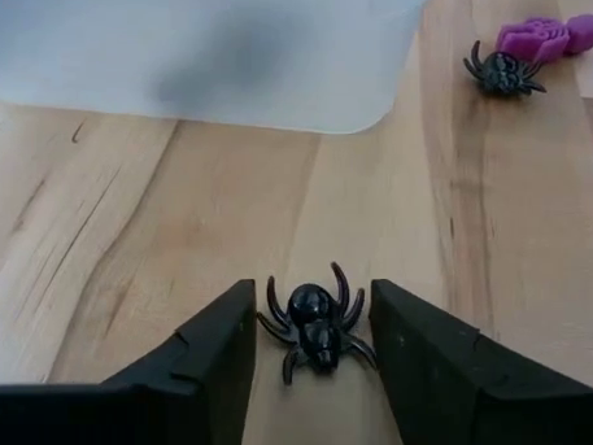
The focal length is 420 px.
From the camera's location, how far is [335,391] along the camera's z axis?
0.327 feet

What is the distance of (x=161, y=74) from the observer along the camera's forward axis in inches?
5.52

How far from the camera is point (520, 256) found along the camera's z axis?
0.118 m

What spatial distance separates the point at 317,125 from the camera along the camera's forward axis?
0.483 feet

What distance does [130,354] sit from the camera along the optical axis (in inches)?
4.22

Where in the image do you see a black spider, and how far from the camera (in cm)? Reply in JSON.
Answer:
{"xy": [314, 328], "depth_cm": 10.4}

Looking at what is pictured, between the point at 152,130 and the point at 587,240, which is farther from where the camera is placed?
the point at 152,130

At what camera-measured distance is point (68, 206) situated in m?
0.137

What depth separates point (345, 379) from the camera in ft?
0.332

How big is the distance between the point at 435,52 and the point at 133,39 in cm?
11.5

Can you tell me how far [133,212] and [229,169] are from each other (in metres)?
0.035

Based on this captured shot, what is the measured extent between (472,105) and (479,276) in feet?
0.226

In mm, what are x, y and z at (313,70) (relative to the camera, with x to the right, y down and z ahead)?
(5, -46, 128)

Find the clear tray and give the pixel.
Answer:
[169, 53]

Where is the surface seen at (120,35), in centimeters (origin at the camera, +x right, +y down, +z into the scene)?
(-5.5, -5.8, 12.9)

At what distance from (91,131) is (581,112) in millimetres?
177

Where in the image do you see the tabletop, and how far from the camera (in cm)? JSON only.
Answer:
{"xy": [91, 248], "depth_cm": 12.7}

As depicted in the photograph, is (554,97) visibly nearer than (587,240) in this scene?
No

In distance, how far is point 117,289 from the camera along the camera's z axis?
11.9 centimetres

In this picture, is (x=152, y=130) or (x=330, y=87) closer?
(x=330, y=87)
